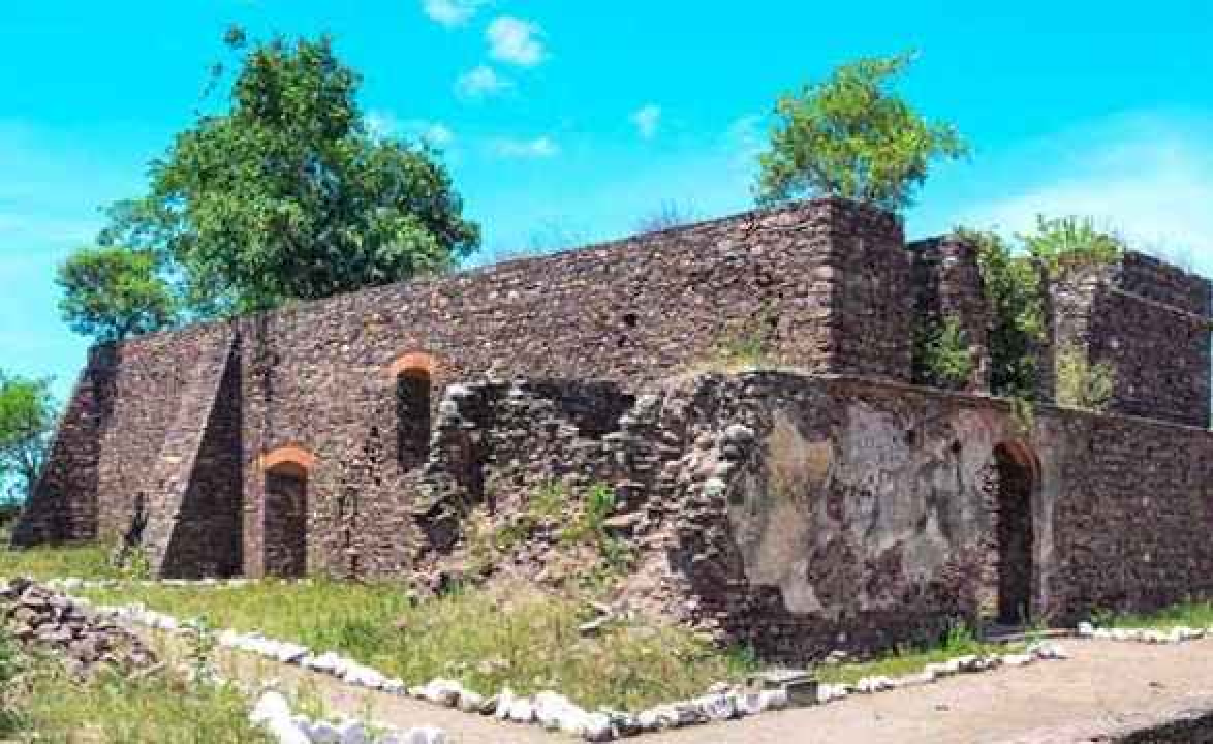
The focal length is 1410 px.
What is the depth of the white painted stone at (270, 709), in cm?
862.5
